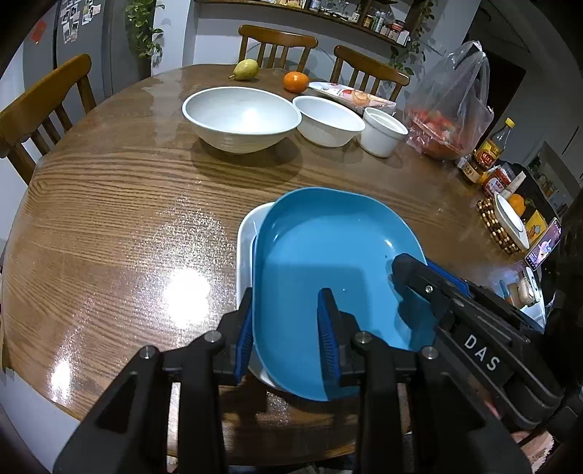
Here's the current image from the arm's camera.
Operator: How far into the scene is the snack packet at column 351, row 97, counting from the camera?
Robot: I'd say 16.8 inches.
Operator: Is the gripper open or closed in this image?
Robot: The gripper is open.
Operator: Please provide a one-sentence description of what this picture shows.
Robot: A black robotic gripper is positioned at a blue bowl above a white dish on a round wooden table, with white bowls, fruit, chairs and assorted household items in the background.
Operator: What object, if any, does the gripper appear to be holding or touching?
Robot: The gripper appears to be touching the rim of a blue bowl.
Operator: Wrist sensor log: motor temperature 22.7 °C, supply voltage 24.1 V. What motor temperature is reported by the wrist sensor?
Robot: 22.7 °C
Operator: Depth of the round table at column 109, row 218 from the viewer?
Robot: Looks like 6.3 inches.
